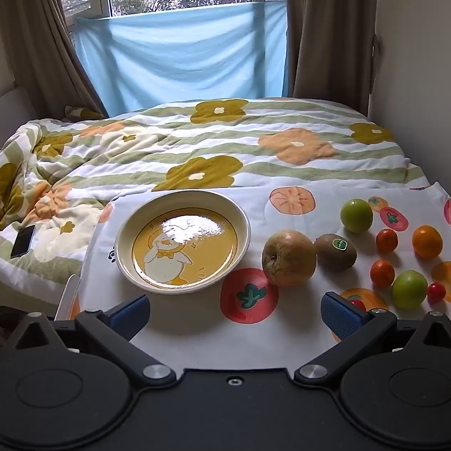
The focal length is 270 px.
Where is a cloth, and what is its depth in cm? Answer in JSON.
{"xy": [141, 61], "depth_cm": 128.9}
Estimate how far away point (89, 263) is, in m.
0.373
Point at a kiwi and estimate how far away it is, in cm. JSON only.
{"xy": [335, 251], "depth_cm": 33.8}
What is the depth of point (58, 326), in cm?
8.2
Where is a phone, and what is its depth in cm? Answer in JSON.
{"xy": [22, 241], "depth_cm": 66.3}
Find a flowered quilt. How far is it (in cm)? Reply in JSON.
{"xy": [54, 177], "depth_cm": 89.6}
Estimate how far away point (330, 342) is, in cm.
28.6
